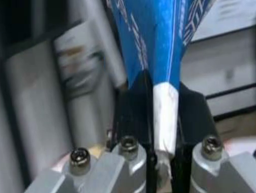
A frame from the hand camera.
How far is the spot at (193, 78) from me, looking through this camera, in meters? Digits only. 2.540
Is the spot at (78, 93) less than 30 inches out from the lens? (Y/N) N
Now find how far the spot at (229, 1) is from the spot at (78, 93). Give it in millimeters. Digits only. 1491
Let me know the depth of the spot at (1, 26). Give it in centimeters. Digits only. 69.8
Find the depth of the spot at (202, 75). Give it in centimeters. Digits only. 253.0
